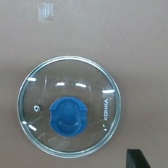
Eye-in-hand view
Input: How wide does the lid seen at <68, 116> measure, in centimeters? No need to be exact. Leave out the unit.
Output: 17
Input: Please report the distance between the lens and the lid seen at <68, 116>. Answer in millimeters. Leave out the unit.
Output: 427
